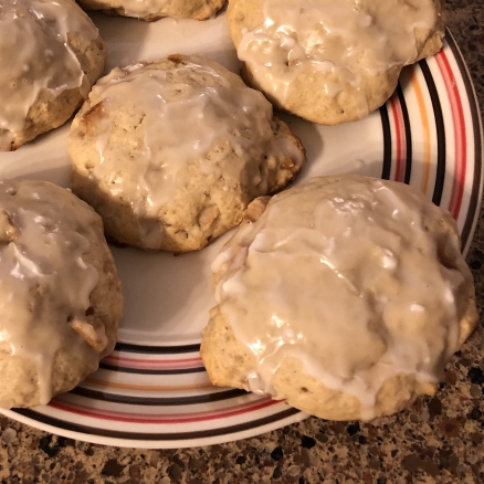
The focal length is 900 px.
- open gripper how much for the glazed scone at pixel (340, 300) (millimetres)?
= 90
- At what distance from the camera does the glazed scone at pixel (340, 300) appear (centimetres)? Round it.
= 29
